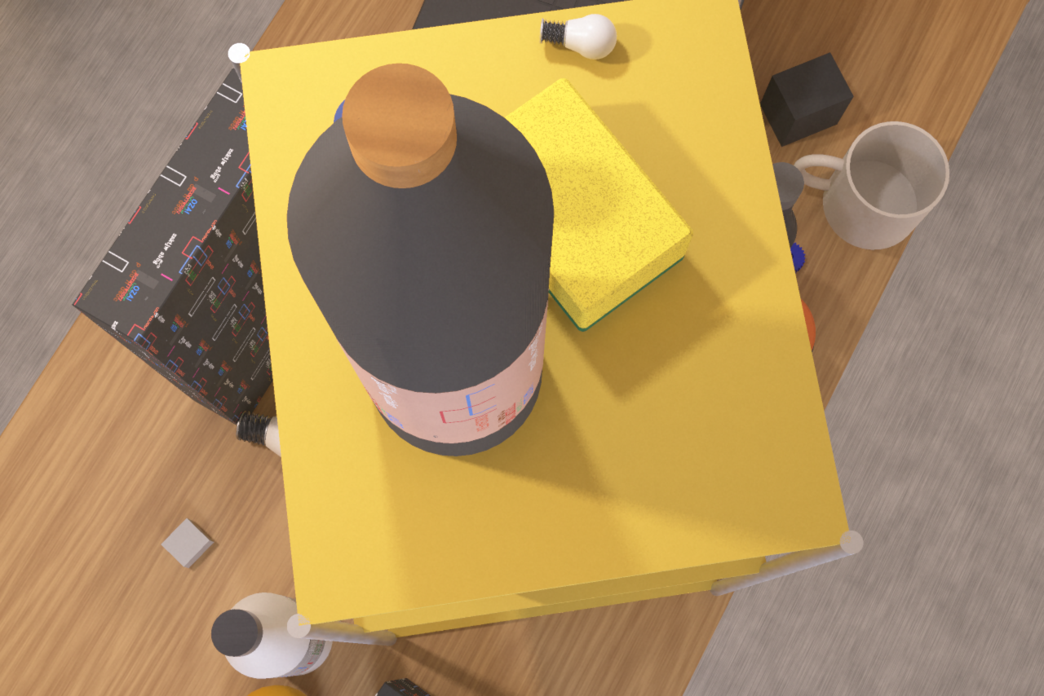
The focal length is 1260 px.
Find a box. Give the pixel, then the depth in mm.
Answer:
[194, 269], 804 mm

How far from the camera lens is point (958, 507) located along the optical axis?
180.3cm

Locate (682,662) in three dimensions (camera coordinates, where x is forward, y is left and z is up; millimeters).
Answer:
(1030, -131, -258)

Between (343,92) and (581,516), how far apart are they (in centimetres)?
25.9

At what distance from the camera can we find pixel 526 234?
0.398 metres

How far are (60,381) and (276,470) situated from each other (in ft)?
0.672

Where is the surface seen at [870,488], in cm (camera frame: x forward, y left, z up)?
(180.9, -50.0, -20.2)

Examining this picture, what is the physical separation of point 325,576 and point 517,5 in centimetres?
69.7

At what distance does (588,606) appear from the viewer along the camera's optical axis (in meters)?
1.033

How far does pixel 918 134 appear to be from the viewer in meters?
1.058

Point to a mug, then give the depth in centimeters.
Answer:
(885,180), 112.6 centimeters

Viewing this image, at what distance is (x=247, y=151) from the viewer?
0.811m

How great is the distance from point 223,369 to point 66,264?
1050mm

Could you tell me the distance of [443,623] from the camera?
1030 millimetres

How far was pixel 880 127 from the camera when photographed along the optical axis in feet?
3.465

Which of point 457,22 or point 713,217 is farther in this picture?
point 457,22

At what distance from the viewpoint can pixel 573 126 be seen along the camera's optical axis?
0.630 m

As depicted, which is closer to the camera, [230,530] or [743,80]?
[743,80]

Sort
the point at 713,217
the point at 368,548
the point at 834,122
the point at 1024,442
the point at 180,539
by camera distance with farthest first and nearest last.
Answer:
the point at 1024,442
the point at 834,122
the point at 180,539
the point at 713,217
the point at 368,548
